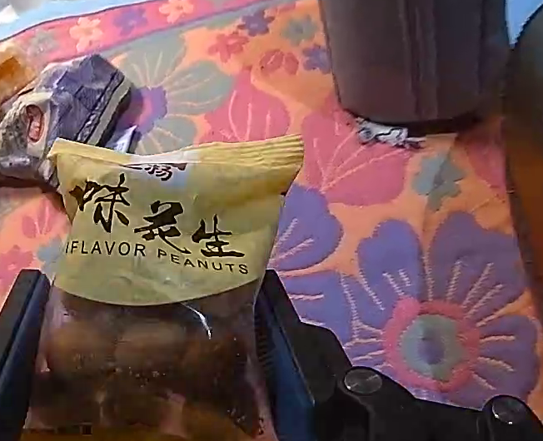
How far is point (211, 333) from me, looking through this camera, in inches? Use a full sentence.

The camera is separated from point (211, 333) by 4 in.

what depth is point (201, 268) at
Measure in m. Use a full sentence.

Measured from the camera, point (201, 268) is 0.10 m away.

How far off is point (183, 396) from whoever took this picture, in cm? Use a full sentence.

The camera sees point (183, 396) at a depth of 10 cm.

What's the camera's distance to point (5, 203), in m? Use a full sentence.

The range from the camera to point (5, 203) is 0.30 m.

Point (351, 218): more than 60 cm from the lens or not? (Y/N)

N

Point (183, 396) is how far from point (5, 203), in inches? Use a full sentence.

As the crow flies, point (5, 203) to point (183, 396) is 10 in.

